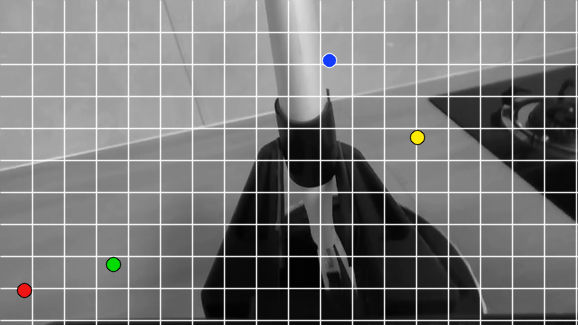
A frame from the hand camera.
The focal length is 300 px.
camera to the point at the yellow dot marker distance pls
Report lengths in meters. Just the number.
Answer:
0.58
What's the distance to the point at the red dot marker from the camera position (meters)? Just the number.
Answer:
0.37
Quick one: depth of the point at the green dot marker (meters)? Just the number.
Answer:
0.40
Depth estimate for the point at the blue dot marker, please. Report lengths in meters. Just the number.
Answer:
0.64
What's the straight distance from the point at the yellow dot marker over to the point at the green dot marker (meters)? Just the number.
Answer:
0.57
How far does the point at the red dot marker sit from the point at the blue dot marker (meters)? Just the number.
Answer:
0.64
